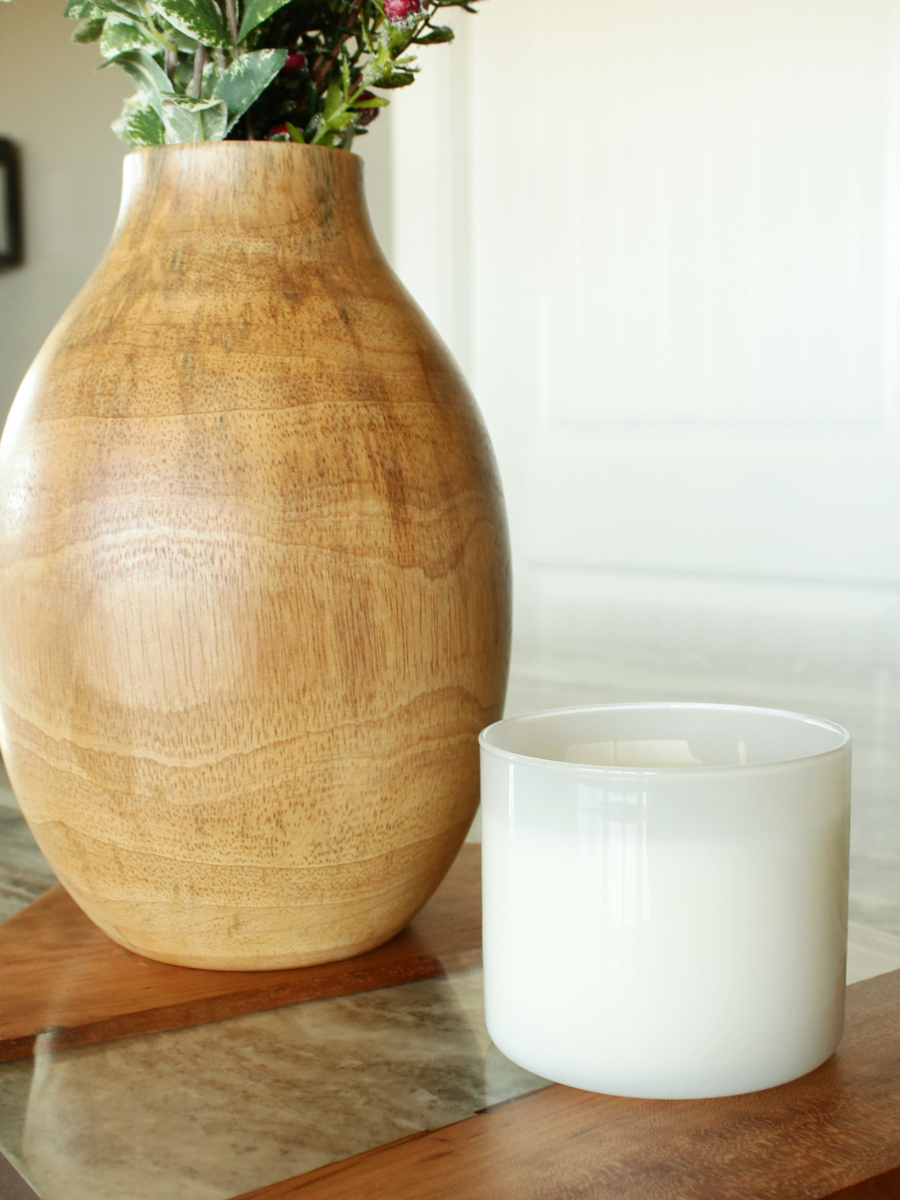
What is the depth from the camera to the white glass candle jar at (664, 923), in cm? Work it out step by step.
Opposite edges: (664, 703), (664, 1097)
True size across the view ≈ 10.6 cm
Apparent size = 1097 − 703 = 394 px
Focal length ≈ 1340 px
Distance from the camera = focal length × true size / apparent size = 1340 × 10.6 / 394 = 36.1 cm
